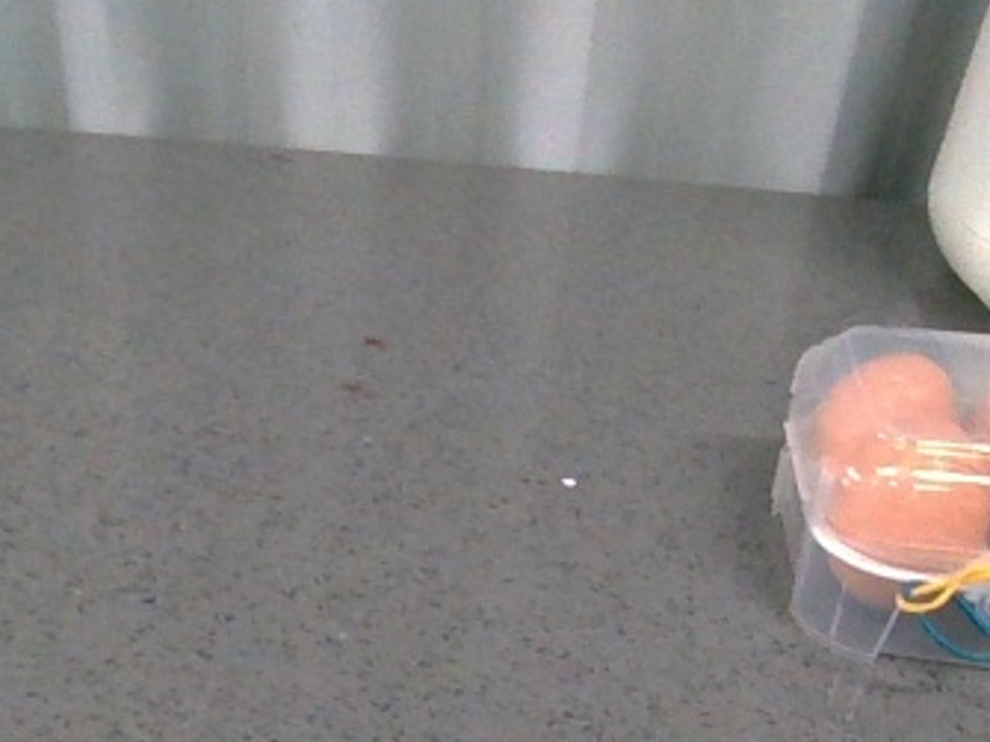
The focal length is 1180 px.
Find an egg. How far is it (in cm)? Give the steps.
Position in the image: (888, 394)
Edges: (818, 424), (946, 378)
Size in the image = sqrt((946 - 818)**2 + (424 - 378)**2) = 136 px
Real size ~ 4.1 cm
Depth = focal length * real size / size in the image = 1180 * 4.1 / 136 = 35.6 cm
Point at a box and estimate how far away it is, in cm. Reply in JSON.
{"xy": [985, 501], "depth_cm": 31.0}
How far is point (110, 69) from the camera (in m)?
0.731
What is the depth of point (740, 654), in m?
0.331
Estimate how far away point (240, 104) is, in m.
0.734
